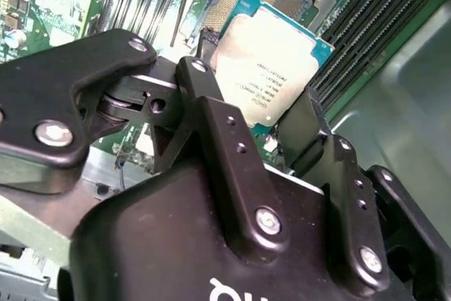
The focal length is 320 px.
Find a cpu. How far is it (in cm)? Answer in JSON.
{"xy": [277, 51], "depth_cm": 12.6}
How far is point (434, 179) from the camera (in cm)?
14.7
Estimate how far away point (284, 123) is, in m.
0.142
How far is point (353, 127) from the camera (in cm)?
21.3
